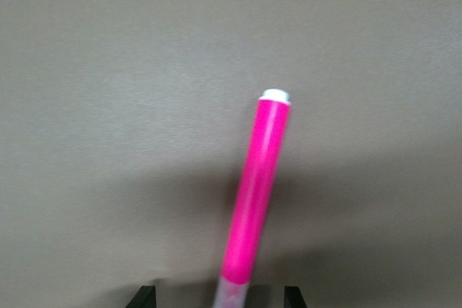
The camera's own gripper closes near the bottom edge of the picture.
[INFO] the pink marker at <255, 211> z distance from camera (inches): 5.5
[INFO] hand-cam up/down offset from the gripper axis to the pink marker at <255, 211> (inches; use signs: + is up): 2.1
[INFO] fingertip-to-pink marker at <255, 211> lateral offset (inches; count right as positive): 0.7
